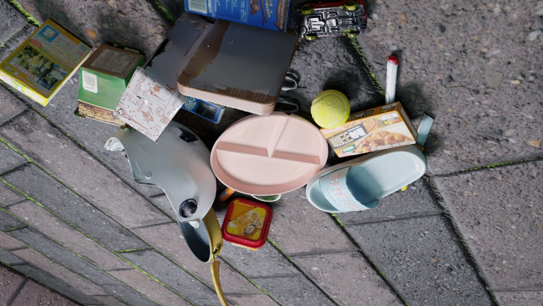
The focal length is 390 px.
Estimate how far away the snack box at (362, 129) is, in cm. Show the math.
Opposite edges: (327, 141), (410, 120)
Physical size ≈ 15.1 cm
Size in the image = √((410 - 327)² + (141 - 120)²) = 86 px
Distance from the camera = focal length × physical size / size in the image = 390 × 15.1 / 86 = 68.5 cm
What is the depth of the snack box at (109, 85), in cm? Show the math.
Opposite edges: (116, 47), (98, 120)
Physical size ≈ 13.7 cm
Size in the image = √((116 - 98)² + (120 - 47)²) = 75 px
Distance from the camera = focal length × physical size / size in the image = 390 × 13.7 / 75 = 71.2 cm
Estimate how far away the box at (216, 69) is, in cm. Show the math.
Opposite edges: (115, 114), (296, 36)
Physical size ≈ 29.3 cm
Size in the image = √((296 - 115)² + (114 - 36)²) = 197 px
Distance from the camera = focal length × physical size / size in the image = 390 × 29.3 / 197 = 58.0 cm
